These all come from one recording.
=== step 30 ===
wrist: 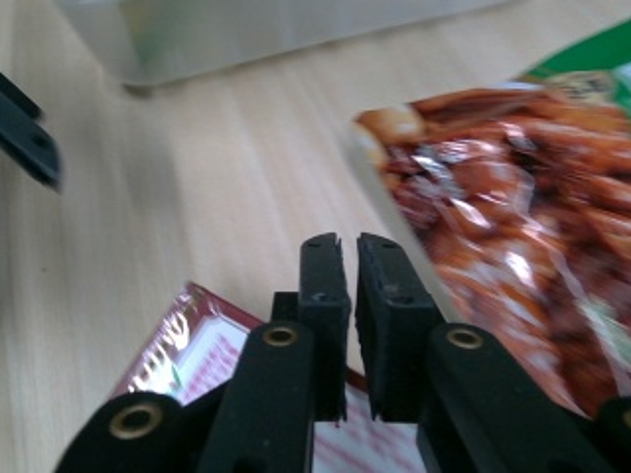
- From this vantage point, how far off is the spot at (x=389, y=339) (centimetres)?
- 7.1 centimetres
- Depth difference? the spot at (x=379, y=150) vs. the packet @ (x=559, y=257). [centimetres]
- 2.5 centimetres
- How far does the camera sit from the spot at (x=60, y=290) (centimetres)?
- 15.3 centimetres
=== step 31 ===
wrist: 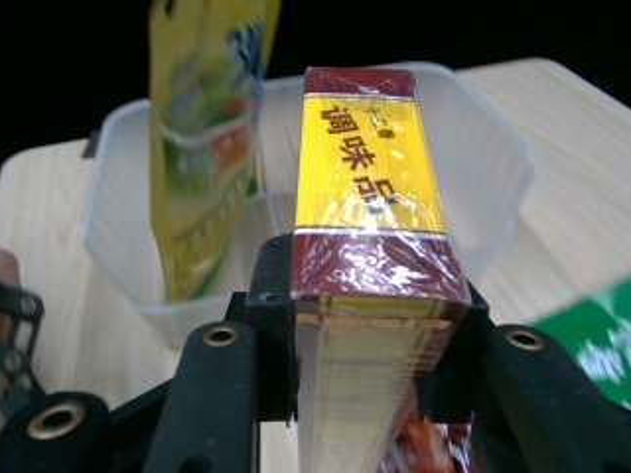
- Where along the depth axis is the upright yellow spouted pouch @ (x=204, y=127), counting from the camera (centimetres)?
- 18.1 centimetres
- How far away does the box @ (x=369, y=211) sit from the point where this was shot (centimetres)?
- 7.1 centimetres
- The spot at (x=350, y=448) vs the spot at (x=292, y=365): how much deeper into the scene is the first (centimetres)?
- 2.4 centimetres
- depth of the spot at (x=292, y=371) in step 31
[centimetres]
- 7.5 centimetres
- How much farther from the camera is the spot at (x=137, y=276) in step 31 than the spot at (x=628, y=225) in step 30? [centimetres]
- 10.8 centimetres
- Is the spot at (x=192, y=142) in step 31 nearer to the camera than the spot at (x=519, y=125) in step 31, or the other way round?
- The spot at (x=192, y=142) in step 31
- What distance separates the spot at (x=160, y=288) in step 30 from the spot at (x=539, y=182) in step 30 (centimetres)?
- 14.0 centimetres
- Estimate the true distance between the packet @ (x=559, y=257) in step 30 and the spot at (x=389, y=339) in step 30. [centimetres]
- 9.7 centimetres
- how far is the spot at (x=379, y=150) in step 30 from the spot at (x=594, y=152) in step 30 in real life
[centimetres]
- 7.9 centimetres
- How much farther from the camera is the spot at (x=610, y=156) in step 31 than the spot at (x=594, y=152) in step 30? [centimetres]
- 21.7 centimetres
